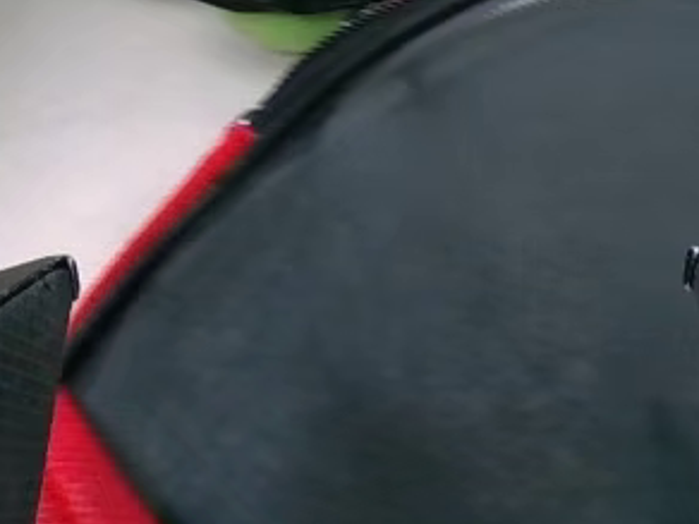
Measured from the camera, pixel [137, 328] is 16.2 centimetres away.
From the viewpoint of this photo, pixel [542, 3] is 17.9 centimetres away.
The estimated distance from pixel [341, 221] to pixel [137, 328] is 4.0 centimetres.
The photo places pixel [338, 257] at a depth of 16.3 centimetres.
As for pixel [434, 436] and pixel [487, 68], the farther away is pixel [487, 68].
